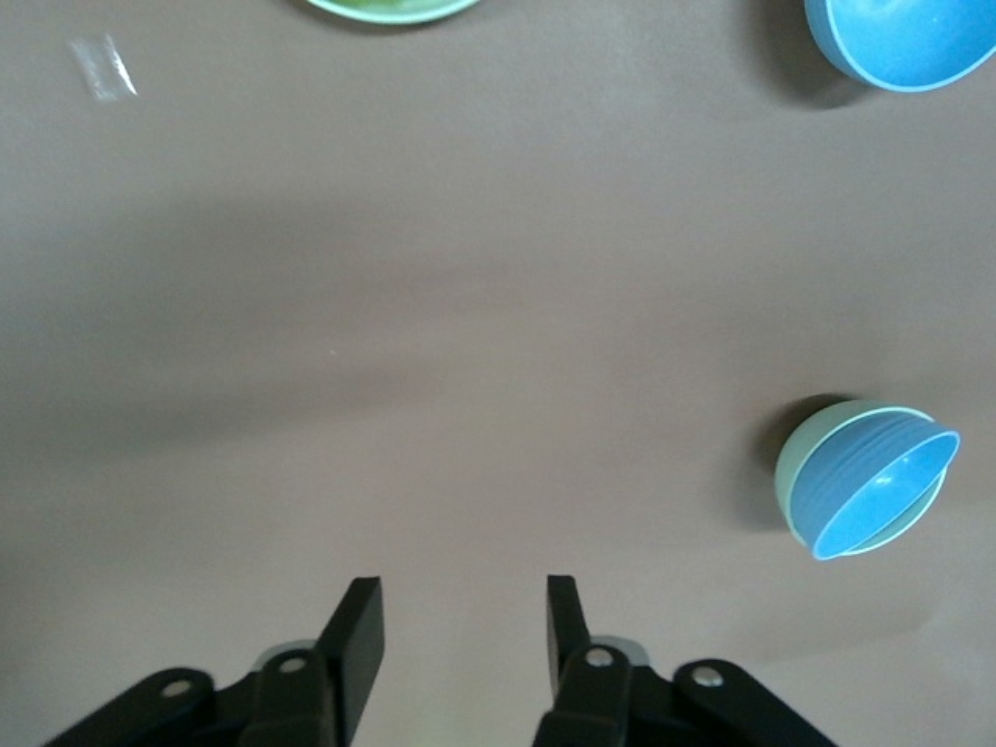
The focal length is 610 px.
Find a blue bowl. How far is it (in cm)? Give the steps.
Location: (862, 489)
Edges: (807, 544), (930, 421)
Size in pixels = sqrt((930 - 807)^2 + (544 - 421)^2) = 174 px
Physical size: about 12.0 cm
Depth = focal length * physical size / size in pixels = 610 * 12.0 / 174 = 42.1 cm
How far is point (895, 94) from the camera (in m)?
0.400
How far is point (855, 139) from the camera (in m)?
0.407
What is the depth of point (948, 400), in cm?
50.6
